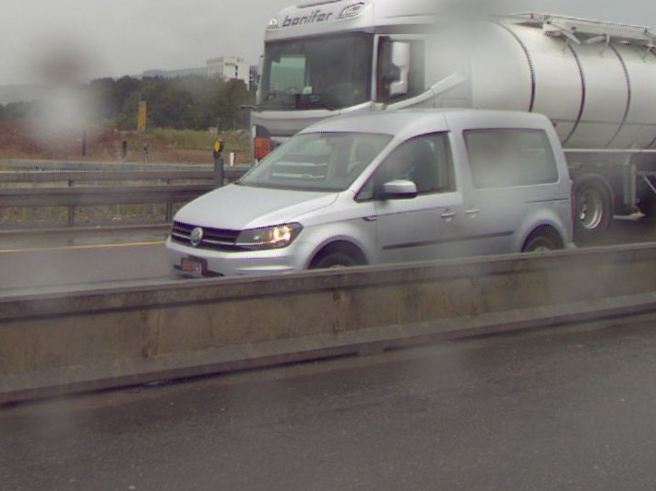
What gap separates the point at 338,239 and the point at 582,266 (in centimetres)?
225

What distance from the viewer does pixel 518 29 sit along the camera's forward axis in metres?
15.0

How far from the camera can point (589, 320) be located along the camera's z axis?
331 inches

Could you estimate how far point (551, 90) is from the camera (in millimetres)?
15054

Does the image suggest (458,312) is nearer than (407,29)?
Yes

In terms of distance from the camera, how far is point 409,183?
27.2 ft

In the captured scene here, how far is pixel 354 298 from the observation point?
683 centimetres

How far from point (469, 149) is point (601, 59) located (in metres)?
8.09

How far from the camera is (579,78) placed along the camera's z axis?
1547cm

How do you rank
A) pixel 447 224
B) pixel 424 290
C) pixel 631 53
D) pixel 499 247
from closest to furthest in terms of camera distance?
1. pixel 424 290
2. pixel 499 247
3. pixel 447 224
4. pixel 631 53

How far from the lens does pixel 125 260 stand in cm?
1047

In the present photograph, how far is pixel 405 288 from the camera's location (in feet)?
23.6

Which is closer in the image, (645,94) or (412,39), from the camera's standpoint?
(412,39)

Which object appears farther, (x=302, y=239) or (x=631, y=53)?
(x=631, y=53)

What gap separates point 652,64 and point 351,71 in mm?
5691

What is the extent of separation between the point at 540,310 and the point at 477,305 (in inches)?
26.8

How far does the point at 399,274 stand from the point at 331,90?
6641 mm

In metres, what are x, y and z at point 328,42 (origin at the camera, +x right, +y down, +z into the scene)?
(0.00, -2.85, 13.43)

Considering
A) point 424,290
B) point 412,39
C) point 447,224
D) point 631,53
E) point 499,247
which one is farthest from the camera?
point 631,53

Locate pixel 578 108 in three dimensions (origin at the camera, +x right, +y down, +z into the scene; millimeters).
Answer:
(3880, -2155, 15603)

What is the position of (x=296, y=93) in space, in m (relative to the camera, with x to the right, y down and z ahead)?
(-0.46, -2.16, 13.54)

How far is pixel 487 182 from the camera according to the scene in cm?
895

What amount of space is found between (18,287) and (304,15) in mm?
6005
